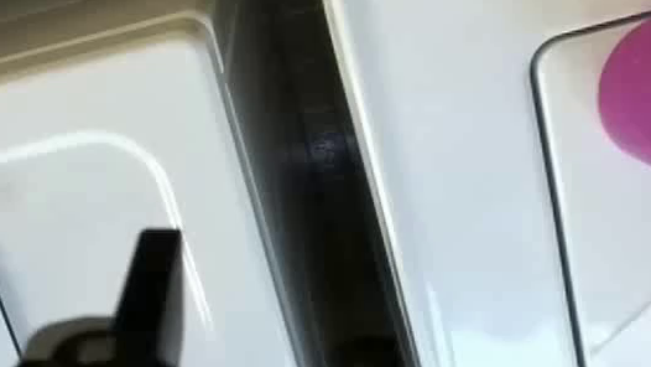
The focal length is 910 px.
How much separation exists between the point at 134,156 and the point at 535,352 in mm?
239

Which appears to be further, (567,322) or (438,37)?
(567,322)

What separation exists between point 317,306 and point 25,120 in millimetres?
235

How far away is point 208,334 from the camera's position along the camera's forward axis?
1.568 ft

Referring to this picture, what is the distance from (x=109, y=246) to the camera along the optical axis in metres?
0.457

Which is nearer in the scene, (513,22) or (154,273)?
(154,273)

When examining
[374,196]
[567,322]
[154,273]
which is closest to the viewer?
[154,273]

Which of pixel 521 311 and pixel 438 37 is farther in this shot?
pixel 521 311

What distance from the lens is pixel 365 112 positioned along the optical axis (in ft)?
1.444

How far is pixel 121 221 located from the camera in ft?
1.485

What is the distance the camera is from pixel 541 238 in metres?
0.477

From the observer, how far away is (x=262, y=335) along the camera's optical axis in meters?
0.479

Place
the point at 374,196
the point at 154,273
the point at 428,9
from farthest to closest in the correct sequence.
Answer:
1. the point at 374,196
2. the point at 428,9
3. the point at 154,273

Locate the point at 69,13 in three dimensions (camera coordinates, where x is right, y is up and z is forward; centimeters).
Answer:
(-15.3, 10.2, 53.2)

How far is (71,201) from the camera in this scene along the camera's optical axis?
0.448 meters

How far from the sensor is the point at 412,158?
452mm

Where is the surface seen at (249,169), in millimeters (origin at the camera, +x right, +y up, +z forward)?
(-40, 7, 464)

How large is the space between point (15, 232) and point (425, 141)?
211mm

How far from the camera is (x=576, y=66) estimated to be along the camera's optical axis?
44.5 centimetres

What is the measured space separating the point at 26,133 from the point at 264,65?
22.9cm

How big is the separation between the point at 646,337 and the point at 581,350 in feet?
0.111

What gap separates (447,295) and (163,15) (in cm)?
20.5

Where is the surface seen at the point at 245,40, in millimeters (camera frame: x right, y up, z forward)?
(-51, 90, 566)
